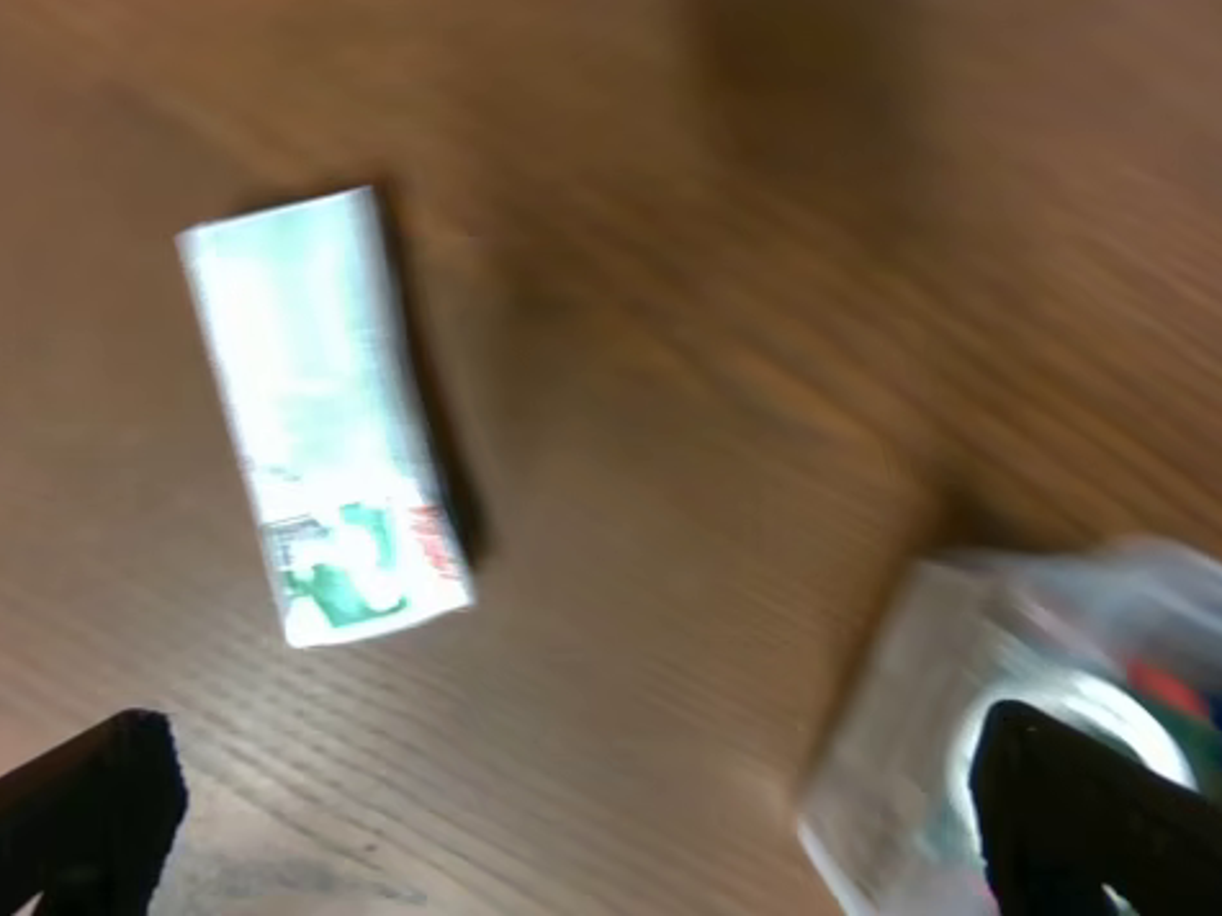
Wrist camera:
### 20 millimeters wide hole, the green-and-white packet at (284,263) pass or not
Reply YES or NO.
NO

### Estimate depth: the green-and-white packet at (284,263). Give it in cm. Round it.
22

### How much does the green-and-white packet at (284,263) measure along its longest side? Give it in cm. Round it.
12

